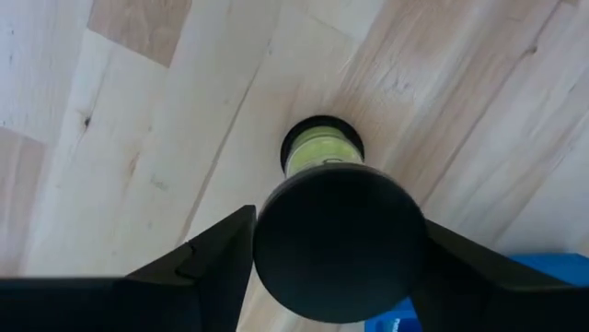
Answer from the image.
Tell me the distance between the spot at pixel (78,72) and the spot at pixel (564,215). (in centimetres) Reply in plain English.
Answer:
The estimated distance from the spot at pixel (564,215) to the spot at pixel (78,72) is 29.2 centimeters.
For the spot at pixel (318,237) and the spot at pixel (78,72), which is farther from the camera? Reply in plain English.
Answer:
Between the spot at pixel (318,237) and the spot at pixel (78,72), the more distant from the lens is the spot at pixel (78,72).
which one is more distant the spot at pixel (564,215) or the spot at pixel (365,217)
Reply in plain English.
Answer:
Between the spot at pixel (564,215) and the spot at pixel (365,217), the more distant from the lens is the spot at pixel (564,215).
Need depth of the spot at pixel (42,90) from the camera. (in centimetres) Reply in plain English.
Answer:
Measured from the camera, the spot at pixel (42,90) is 16.6 centimeters away.
